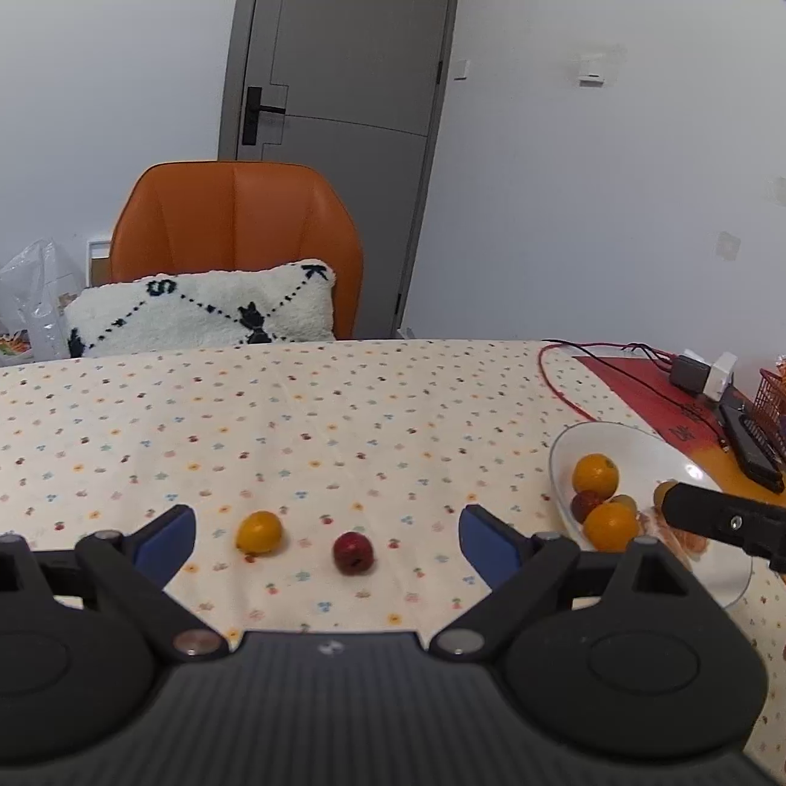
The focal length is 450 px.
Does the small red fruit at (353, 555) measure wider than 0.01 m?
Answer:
Yes
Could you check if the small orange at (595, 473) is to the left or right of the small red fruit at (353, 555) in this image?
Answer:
right
